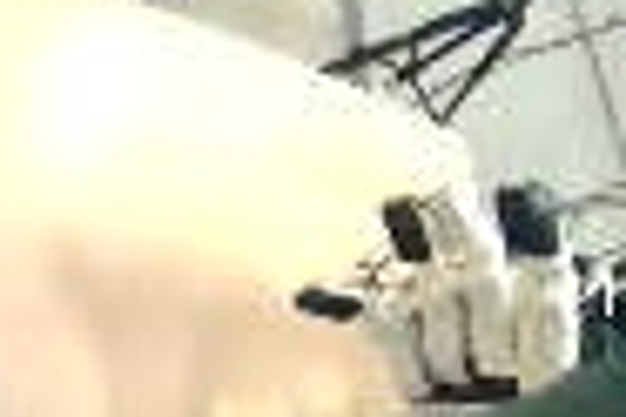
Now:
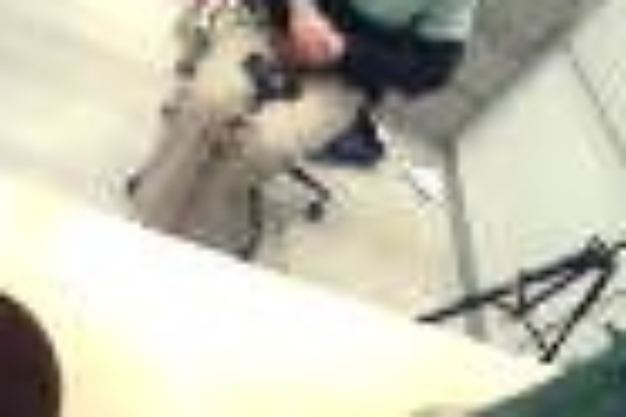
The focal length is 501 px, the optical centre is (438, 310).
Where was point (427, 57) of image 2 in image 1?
out of view
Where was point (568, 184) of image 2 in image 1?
out of view
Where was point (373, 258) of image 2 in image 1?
[245, 26]
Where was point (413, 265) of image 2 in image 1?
[294, 36]
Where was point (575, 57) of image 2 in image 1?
out of view
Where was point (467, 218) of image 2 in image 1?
out of view
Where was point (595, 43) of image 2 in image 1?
out of view
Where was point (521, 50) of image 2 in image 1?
out of view
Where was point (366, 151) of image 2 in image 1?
out of view
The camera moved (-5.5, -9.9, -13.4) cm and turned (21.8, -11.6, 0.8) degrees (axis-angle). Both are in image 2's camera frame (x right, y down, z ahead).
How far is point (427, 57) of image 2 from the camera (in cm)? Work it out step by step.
Match in image 1: out of view, so can't triangulate
Estimated depth ≈ 116.2 cm
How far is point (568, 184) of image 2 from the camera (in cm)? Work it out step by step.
Match in image 1: out of view, so can't triangulate
Estimated depth ≈ 185.4 cm
